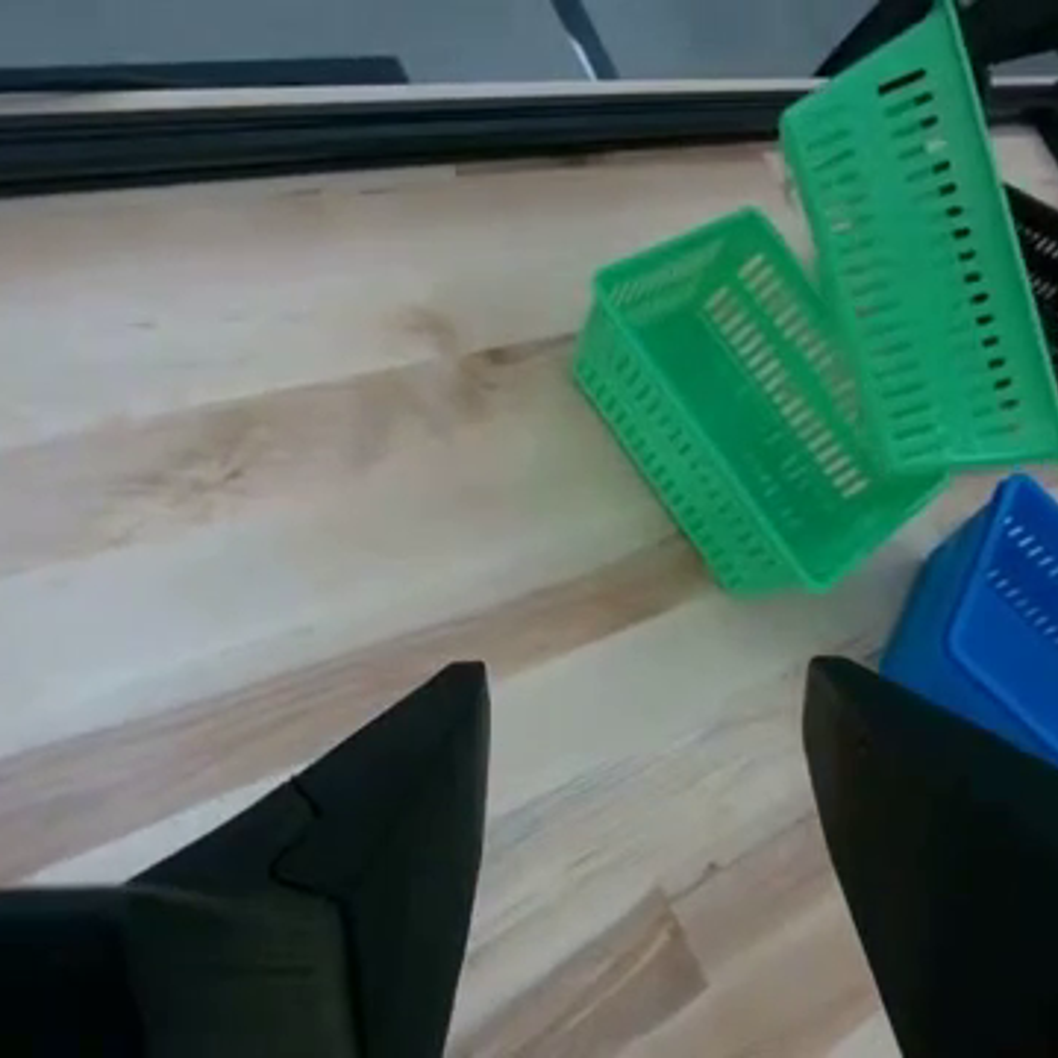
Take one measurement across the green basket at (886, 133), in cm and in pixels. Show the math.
Actual span: about 15.0 cm
Opposite edges: (865, 56), (973, 465)
Apparent span = sqrt((973 - 865)^2 + (465 - 56)^2) = 423 px
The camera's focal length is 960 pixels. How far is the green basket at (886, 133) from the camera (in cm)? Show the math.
Distance from the camera = focal length * actual span / apparent span = 960 * 15.0 / 423 = 34.0 cm
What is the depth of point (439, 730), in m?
0.086
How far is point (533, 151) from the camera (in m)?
0.459
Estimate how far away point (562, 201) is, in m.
0.457
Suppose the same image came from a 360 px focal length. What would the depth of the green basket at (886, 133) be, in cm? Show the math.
Distance from the camera = focal length * actual span / apparent span = 360 * 15.0 / 423 = 12.8 cm
